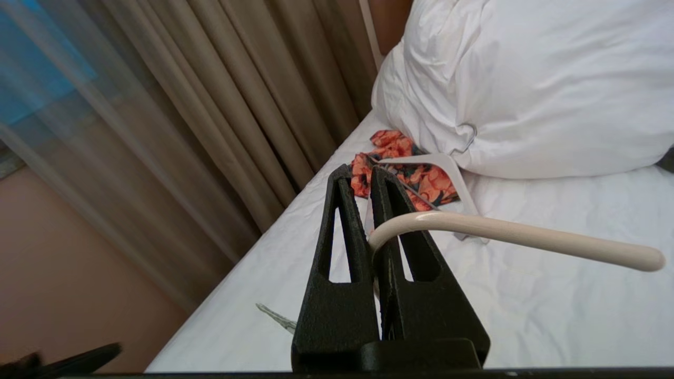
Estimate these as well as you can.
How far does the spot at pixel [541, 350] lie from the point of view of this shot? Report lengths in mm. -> Approx. 527 millimeters.
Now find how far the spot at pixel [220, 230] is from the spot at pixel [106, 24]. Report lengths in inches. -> Approx. 34.1 inches.
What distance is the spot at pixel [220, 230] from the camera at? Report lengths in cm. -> Approx. 148.3 centimeters.
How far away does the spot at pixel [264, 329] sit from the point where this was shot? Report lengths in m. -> Approx. 0.795 meters.
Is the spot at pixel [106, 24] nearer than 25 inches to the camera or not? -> No.
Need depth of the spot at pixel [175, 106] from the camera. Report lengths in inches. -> Approx. 51.3 inches.
